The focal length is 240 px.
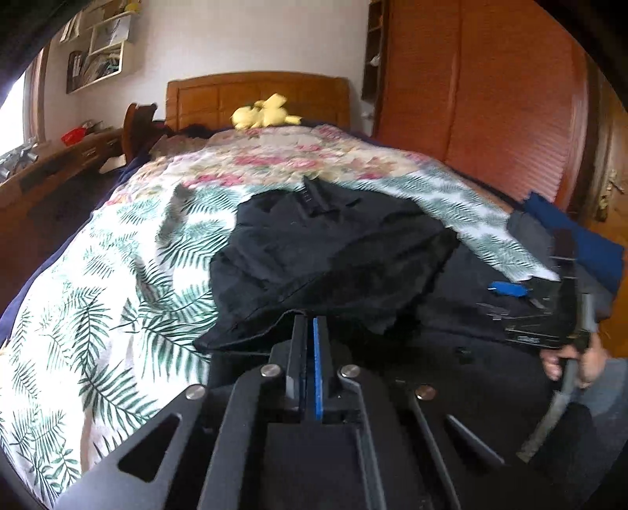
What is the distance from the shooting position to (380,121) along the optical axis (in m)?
1.506

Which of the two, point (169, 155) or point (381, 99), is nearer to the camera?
point (169, 155)

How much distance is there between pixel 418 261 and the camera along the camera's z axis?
34.5cm

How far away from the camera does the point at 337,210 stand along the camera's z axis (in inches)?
19.58

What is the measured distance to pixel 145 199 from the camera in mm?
545

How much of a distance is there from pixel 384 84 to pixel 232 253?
1.723 meters

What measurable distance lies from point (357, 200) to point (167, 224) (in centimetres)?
41.4

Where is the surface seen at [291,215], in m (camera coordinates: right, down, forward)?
(-0.038, -0.089, 0.468)

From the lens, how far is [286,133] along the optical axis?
4.437ft

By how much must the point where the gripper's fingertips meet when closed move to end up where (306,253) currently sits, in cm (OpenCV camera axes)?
(-0.7, -4.6, 23.0)

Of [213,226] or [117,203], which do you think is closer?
[213,226]

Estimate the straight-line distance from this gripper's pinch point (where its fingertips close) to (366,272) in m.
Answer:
0.195

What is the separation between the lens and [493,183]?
792 mm

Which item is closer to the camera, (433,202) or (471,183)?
(433,202)

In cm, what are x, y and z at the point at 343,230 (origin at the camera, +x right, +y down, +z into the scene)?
(5.9, -5.5, 43.2)

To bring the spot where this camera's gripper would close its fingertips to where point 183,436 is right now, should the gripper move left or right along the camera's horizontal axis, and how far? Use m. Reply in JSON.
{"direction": "left", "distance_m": 0.033}

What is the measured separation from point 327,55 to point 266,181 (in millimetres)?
1659

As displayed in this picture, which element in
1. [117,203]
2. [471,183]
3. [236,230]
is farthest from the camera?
[471,183]

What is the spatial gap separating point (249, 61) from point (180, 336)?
1973 mm

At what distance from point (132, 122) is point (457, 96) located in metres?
1.582

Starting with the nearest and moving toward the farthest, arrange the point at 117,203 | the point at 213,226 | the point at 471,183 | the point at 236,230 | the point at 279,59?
the point at 236,230 < the point at 213,226 < the point at 117,203 < the point at 471,183 < the point at 279,59

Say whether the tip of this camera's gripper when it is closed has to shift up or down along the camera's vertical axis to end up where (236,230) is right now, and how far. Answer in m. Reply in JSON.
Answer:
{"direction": "up", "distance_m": 0.083}

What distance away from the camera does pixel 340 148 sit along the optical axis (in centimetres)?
117.0

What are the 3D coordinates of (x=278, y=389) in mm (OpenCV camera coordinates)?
(-11, 43, 72)

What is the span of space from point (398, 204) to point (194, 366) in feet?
1.665

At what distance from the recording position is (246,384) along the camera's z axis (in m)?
0.069

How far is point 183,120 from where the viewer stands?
4.441ft
